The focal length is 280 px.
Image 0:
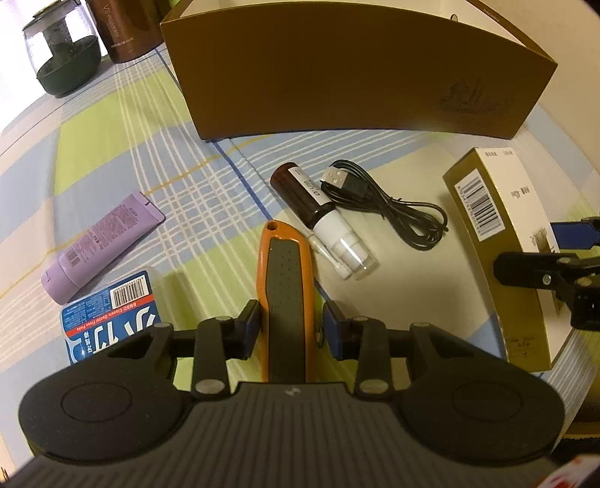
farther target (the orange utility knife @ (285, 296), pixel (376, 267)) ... pixel (376, 267)
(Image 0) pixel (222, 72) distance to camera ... 166 mm
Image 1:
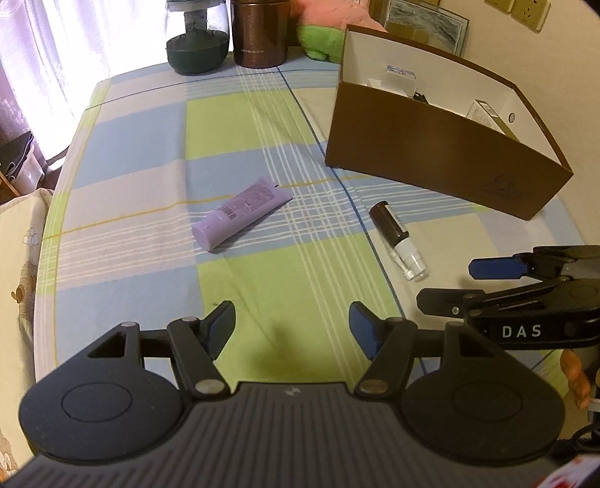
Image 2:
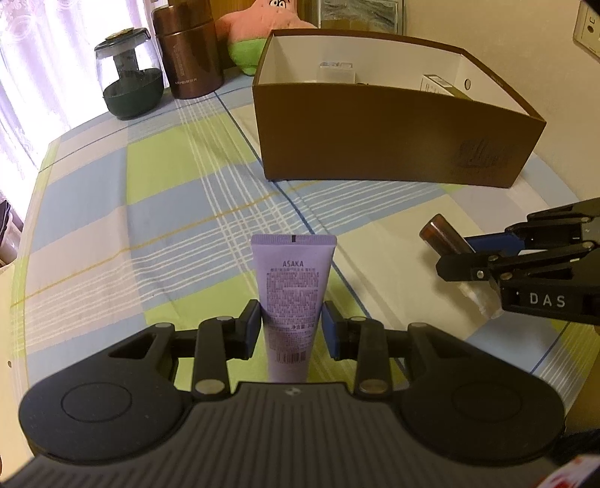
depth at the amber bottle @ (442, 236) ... 179 mm
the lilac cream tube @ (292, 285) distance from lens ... 141 mm
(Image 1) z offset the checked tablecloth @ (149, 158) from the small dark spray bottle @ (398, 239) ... 56 mm
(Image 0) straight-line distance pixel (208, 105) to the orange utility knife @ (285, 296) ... 153 mm
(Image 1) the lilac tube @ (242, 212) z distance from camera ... 266 mm
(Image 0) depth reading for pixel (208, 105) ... 191 mm
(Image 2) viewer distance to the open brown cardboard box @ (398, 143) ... 260 mm
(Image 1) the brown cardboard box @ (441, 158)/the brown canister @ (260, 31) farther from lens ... the brown canister
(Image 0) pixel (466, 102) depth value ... 193 mm
